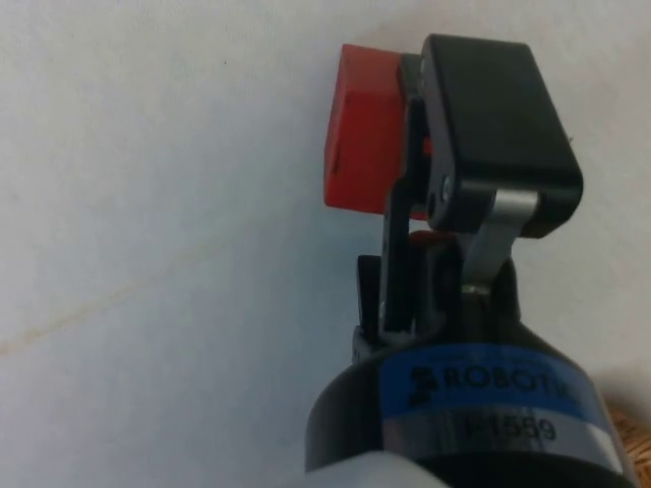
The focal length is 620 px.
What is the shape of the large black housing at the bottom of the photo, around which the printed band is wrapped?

Rounded, roughly cylindrical

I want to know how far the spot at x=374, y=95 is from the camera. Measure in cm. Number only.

21.0

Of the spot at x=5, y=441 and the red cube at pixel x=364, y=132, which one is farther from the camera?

spot at x=5, y=441

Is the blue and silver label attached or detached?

Attached

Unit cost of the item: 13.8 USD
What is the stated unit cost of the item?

13.8 USD

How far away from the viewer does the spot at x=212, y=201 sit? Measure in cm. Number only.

29.1

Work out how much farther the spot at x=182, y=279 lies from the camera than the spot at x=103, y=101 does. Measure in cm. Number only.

5.3

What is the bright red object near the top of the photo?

It is a red block.

